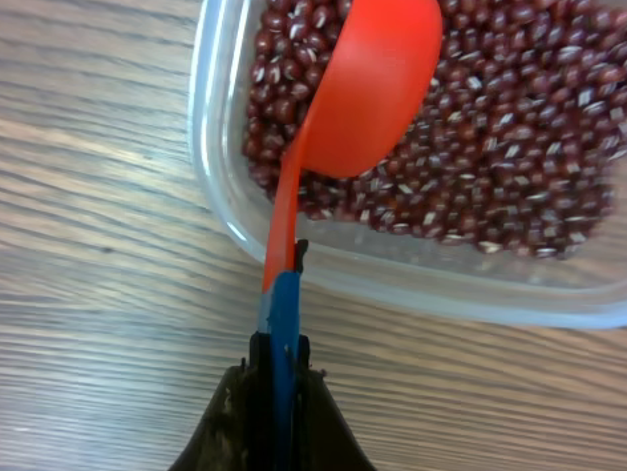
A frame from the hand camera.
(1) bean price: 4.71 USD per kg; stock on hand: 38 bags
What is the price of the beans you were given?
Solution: The beans cost 4.71 USD per kg.
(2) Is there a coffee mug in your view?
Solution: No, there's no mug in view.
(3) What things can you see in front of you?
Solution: I can see a red-orange scoop, a clear plastic container of dark red beans, a wooden surface and my gripper with some blue material at its tip.
(4) I'd like the distance from the camera to the orange scoop located at x=377, y=88. (in m) Tell me briefly.
Solution: About 0.144 metres.
(5) Could you check if the spot at pixel x=157, y=244 is closer to the camera than 0.33 metres?
Solution: Yes
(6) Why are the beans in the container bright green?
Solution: They aren't green; they're dark red.
